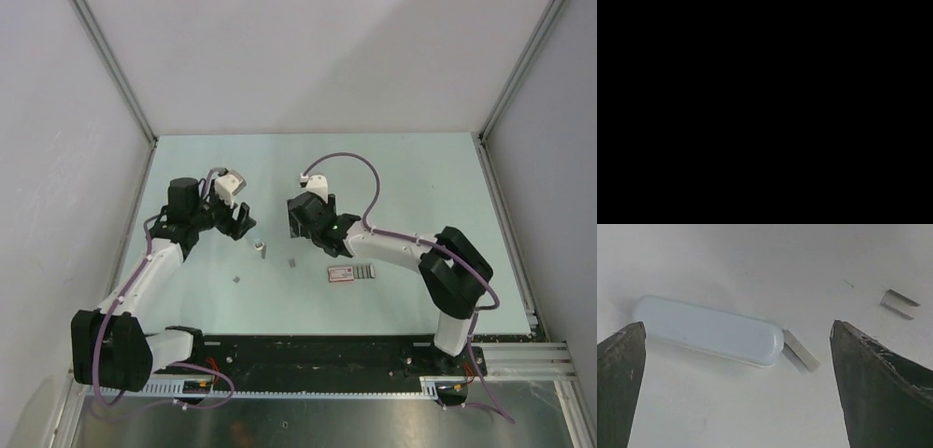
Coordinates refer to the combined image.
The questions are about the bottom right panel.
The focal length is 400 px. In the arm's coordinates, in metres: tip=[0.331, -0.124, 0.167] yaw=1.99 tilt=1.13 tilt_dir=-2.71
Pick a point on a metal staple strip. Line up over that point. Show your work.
Metal staple strip: pixel (799, 352)
Going straight down, the gripper lands at: (742, 350)
Offset right in the image ≈ 0.042 m
Offset up in the image ≈ 0.002 m
Image right, in the arm's axes = (cos(yaw), sin(yaw)) = (cos(1.99), sin(1.99)) = (-0.407, 0.913)
Image up, in the arm's axes = (-sin(yaw), cos(yaw)) = (-0.913, -0.407)
Move = offset right · image right + offset up · image up = 0.042 · (-0.407, 0.913) + 0.002 · (-0.913, -0.407) = (-0.019, 0.038) m
Target = tip + move = (0.331, -0.124) + (-0.019, 0.038) = (0.312, -0.086) m
Length of the move = √((-0.019)² + 0.038²) = 0.042 m
Already lined up (within 0.02 m)? 0.042 ≥ 0.02, so no
